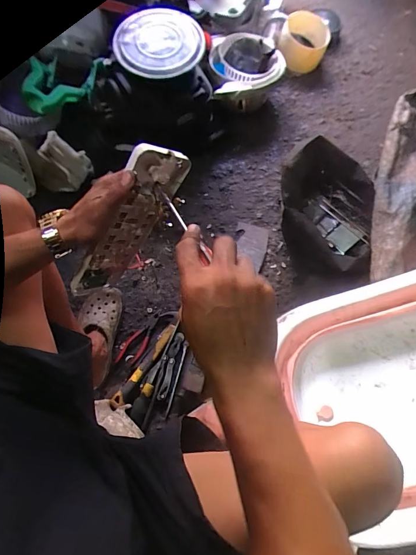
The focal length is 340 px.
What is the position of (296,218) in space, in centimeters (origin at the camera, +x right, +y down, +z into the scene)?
(22.8, -15.2, 86.6)

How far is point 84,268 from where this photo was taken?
486mm

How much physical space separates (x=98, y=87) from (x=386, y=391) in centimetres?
112.5

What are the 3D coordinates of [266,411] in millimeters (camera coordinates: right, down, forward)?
(45, 103, 262)

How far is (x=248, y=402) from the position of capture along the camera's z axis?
266 mm

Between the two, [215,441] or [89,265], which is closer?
[89,265]

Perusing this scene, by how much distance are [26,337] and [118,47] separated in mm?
810

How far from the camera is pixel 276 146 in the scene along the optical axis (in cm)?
109.2

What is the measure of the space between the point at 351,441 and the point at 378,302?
1.550 feet

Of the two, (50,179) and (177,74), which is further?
(50,179)

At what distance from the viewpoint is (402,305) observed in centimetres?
77.4

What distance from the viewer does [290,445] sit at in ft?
0.81

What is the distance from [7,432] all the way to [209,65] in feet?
3.74

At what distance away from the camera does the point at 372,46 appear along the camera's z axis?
1192mm

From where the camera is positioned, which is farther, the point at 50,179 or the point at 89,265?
the point at 50,179

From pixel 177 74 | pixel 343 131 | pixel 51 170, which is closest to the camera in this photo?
pixel 177 74

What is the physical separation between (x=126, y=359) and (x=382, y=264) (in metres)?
0.68

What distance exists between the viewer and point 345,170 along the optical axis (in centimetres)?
85.1

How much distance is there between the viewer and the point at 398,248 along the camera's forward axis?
0.80m

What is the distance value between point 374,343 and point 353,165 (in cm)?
43.4

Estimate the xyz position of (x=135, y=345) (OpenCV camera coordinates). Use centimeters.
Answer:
(-18.8, 17.7, 88.0)

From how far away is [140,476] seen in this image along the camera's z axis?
46.3 centimetres

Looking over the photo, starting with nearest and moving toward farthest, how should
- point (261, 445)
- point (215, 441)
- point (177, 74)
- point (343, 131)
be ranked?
point (261, 445) → point (215, 441) → point (177, 74) → point (343, 131)
